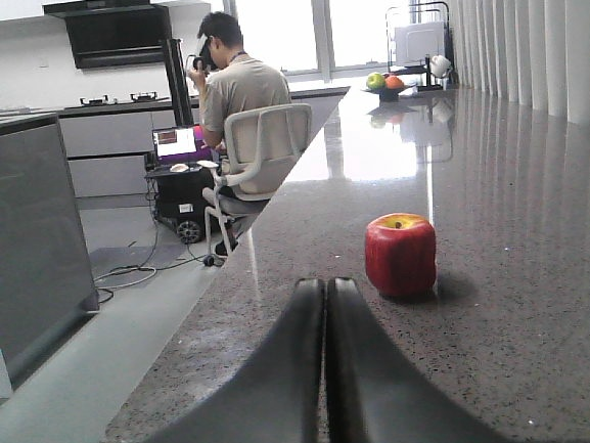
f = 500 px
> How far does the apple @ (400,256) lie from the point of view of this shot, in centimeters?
Estimated at 42.0cm.
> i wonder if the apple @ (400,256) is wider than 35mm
yes
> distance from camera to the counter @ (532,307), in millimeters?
That's 411mm.
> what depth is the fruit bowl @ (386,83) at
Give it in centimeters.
Somewhere near 230.0cm.
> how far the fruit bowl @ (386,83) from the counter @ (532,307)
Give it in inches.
My estimate is 77.9in.
